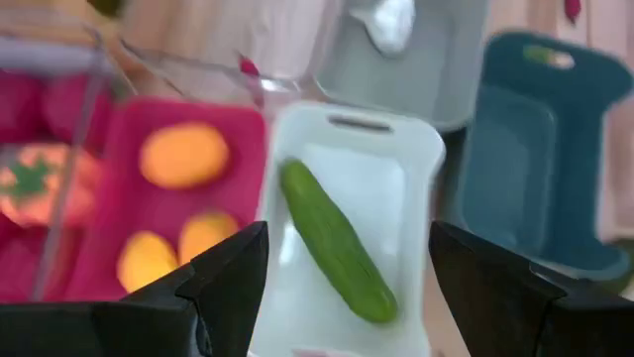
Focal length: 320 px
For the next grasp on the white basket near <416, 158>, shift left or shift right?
right
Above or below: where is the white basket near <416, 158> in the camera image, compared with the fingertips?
above
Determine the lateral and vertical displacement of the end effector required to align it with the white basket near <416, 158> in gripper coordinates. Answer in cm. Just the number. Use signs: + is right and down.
7.8, 2.5
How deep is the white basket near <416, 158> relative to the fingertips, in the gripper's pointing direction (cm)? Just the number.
19.1
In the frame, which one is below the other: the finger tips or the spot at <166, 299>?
the spot at <166, 299>
